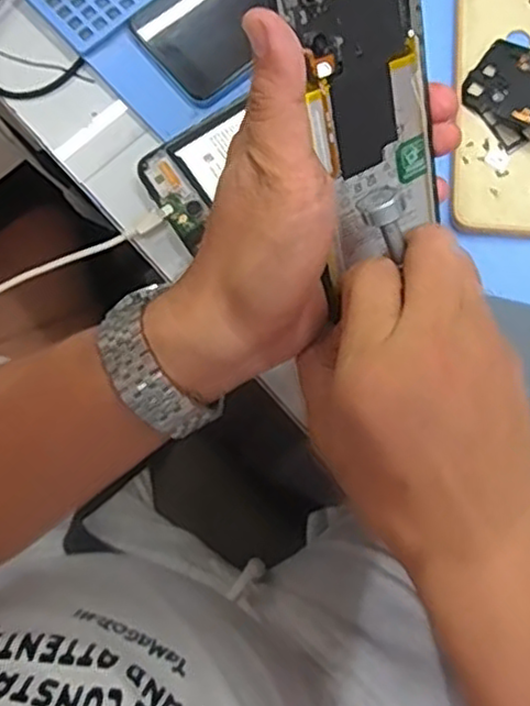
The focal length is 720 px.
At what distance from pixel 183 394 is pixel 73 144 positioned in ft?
0.782

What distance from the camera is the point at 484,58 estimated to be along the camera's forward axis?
1.289 ft

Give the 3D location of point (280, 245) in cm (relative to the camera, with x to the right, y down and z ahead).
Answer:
(0.6, -4.0, 26.4)

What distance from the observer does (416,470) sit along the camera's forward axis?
0.263m

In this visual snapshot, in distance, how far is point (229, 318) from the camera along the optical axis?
28.4 centimetres

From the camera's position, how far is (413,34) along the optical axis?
11.46 inches

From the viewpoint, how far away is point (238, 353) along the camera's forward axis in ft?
0.976

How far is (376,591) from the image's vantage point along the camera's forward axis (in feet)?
1.799

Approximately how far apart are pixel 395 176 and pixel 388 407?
11.5 centimetres

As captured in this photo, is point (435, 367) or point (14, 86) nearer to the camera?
point (435, 367)

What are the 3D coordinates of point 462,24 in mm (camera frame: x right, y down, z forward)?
(119, -198, 400)

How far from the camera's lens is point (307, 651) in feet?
1.719

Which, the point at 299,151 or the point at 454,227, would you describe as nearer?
the point at 299,151

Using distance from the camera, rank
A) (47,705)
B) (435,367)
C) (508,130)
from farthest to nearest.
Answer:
1. (508,130)
2. (47,705)
3. (435,367)

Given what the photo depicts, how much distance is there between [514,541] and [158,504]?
40.6 centimetres

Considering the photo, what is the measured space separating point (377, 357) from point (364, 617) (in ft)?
1.083

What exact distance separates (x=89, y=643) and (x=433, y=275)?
0.243 m

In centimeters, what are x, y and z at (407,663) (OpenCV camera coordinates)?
(9.7, 20.3, 51.2)

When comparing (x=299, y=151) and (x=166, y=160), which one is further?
(x=166, y=160)

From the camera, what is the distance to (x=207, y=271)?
0.286 meters

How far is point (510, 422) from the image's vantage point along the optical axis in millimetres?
270

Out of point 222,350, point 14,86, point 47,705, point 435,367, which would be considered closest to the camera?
point 435,367

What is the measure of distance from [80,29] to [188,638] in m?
0.352
